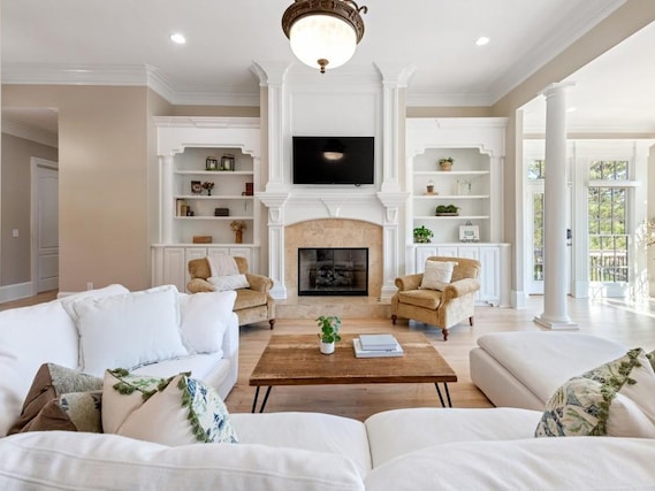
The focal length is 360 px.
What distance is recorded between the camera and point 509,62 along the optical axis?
4642 mm

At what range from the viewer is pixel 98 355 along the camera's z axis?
1864 millimetres

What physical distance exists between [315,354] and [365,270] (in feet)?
9.84

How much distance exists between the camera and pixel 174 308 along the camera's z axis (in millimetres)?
2222

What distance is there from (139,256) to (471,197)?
4.77 metres

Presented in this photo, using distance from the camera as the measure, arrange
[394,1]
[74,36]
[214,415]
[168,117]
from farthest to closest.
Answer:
[168,117]
[74,36]
[394,1]
[214,415]

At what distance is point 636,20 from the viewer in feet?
9.85

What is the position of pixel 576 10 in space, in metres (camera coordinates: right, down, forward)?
(2.44, -2.30, 3.46)

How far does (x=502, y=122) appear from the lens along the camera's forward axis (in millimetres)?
5263

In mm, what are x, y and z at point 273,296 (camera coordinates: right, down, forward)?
(-732, 692, 5021)

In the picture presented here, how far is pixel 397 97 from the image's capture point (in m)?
5.00

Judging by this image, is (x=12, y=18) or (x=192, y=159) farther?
(x=192, y=159)

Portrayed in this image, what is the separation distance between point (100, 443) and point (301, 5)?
2292 millimetres

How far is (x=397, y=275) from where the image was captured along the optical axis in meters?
5.10

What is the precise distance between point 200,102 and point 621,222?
7.32m

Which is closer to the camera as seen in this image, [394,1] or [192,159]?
[394,1]

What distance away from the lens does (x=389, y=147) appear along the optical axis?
4.99m

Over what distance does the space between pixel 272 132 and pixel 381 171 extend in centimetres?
159

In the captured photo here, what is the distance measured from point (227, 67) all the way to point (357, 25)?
3.28 meters

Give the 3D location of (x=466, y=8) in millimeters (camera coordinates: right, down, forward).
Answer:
(1375, -2336, 3534)

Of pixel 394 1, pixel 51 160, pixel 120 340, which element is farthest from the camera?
pixel 51 160

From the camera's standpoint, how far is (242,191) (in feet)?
19.1

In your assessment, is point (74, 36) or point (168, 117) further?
point (168, 117)
